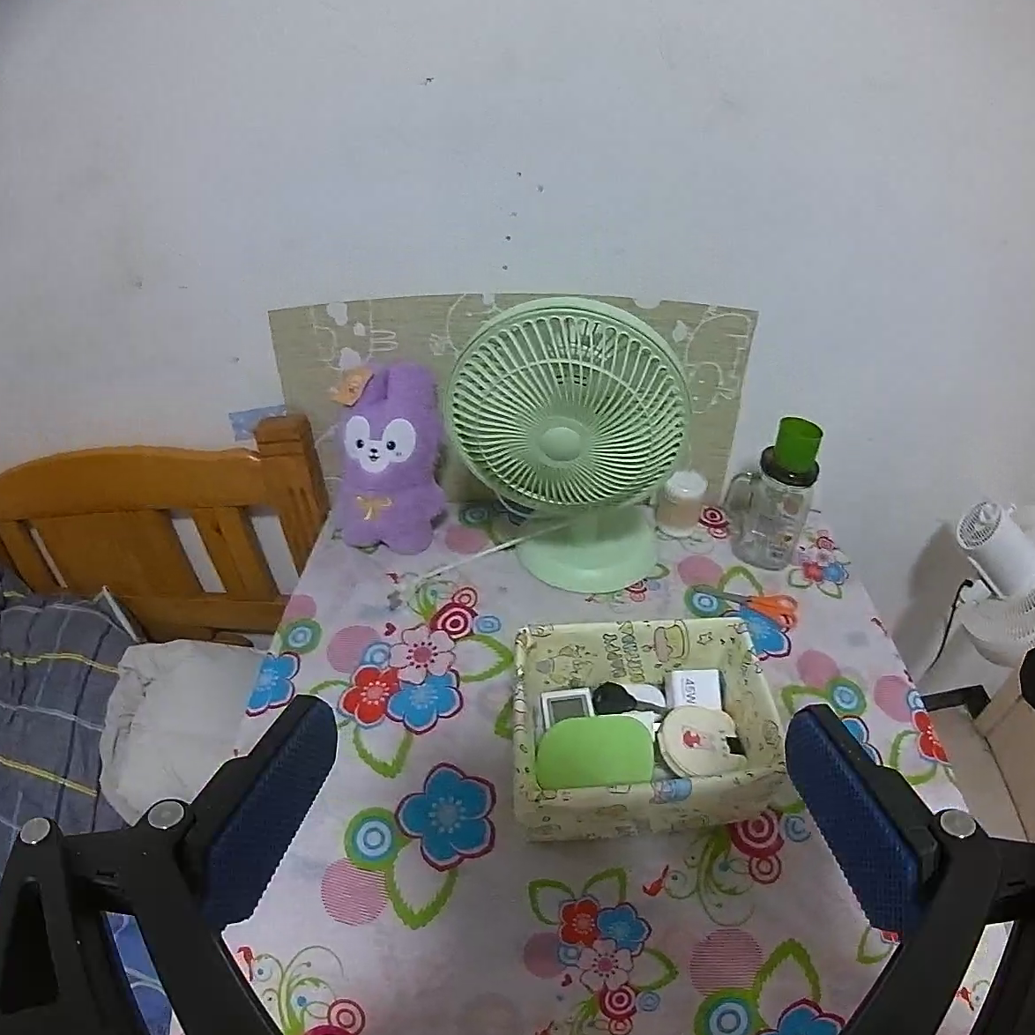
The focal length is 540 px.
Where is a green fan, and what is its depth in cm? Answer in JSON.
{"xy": [562, 399], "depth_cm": 42.1}
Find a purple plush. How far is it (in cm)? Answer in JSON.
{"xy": [391, 499], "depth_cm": 61.1}
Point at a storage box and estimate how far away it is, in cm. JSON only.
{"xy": [612, 651], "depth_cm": 45.7}
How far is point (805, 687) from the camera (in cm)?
50.8
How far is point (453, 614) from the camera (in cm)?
58.2
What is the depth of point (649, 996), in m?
0.287
